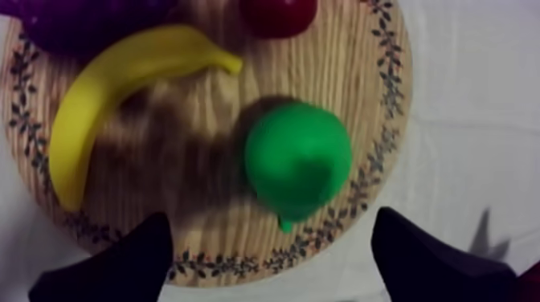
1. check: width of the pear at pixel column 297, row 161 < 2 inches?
No
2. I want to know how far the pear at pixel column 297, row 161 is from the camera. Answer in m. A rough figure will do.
About 0.18 metres from the camera.
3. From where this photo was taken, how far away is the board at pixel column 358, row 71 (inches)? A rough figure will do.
Roughly 9 inches from the viewpoint.
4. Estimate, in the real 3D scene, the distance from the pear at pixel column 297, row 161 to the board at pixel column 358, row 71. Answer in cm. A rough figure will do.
About 10 centimetres, straight-line.
